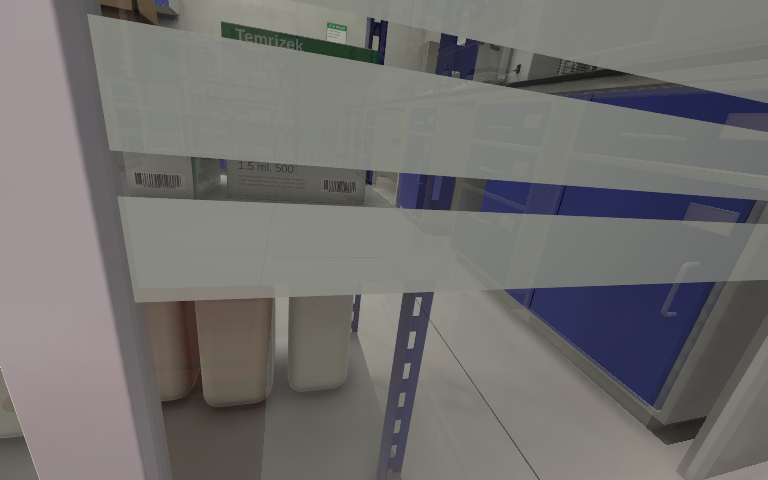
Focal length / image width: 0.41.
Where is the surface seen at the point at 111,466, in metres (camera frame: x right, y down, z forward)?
(-0.157, 0.131, 0.186)

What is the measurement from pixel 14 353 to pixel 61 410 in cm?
3.9

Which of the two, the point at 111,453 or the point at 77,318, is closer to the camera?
the point at 77,318

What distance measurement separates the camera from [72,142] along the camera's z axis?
130mm

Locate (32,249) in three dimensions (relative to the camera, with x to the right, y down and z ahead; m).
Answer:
(-0.152, 0.004, 0.139)

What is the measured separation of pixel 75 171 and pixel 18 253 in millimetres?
45

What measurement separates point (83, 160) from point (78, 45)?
4.5 cm

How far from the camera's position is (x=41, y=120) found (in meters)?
0.125

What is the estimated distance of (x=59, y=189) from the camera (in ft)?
0.440

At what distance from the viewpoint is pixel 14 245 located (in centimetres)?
13.7

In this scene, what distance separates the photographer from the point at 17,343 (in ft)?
0.493

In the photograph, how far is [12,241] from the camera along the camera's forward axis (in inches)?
5.36

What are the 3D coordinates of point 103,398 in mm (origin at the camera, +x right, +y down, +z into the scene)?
(-149, 84, 171)

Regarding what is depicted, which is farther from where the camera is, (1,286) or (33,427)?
(33,427)

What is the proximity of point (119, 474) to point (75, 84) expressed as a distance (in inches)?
8.33

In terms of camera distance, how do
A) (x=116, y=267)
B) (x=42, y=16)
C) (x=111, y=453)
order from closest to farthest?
(x=42, y=16), (x=116, y=267), (x=111, y=453)

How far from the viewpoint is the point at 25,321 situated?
14.8cm

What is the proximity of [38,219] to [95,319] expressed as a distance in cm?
5.1

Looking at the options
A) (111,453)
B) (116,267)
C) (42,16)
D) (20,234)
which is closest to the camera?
(42,16)

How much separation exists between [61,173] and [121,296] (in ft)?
0.211

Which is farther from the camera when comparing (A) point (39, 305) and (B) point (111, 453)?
(B) point (111, 453)

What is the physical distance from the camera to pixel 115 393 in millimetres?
172

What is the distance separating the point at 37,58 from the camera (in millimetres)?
119
